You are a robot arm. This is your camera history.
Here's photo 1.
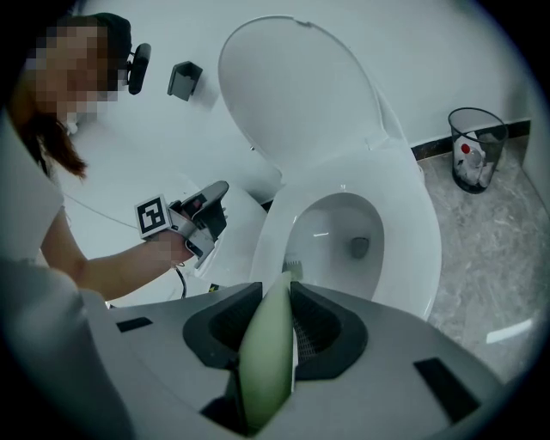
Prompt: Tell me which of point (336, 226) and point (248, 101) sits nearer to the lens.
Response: Point (248, 101).

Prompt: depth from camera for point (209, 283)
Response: 120.9 cm.

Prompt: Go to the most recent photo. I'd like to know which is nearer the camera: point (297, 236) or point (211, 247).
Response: Point (211, 247).

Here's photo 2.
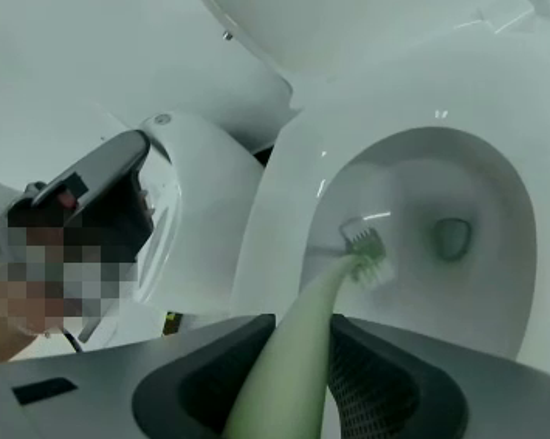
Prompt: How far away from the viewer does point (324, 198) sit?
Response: 25.8 cm.

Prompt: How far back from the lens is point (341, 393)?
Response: 9.5 cm.

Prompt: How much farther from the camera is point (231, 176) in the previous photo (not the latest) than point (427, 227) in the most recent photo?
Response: 68.4 cm.

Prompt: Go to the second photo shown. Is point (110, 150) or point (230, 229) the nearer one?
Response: Point (110, 150).

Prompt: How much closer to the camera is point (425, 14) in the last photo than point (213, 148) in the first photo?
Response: 62.6 cm.

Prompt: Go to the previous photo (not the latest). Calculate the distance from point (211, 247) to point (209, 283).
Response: 131.0 cm.

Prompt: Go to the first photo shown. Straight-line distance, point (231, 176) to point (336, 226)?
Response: 94.2 cm.

